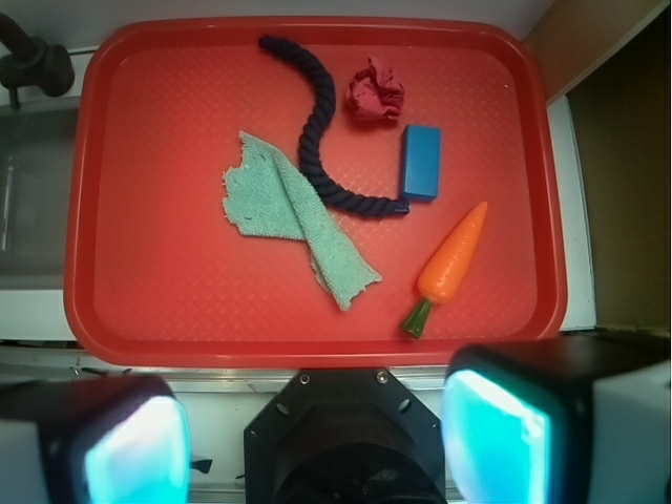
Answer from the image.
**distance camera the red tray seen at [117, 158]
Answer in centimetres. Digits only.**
31.1

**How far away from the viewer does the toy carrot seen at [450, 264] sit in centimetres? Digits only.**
29.0

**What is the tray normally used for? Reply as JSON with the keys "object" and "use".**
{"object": "tray", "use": "carrying or holding items such as food and dishes"}

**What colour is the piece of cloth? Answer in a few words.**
Light green

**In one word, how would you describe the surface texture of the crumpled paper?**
Wrinkled

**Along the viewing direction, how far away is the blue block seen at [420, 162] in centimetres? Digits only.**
30.4

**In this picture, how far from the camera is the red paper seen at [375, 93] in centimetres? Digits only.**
30.2

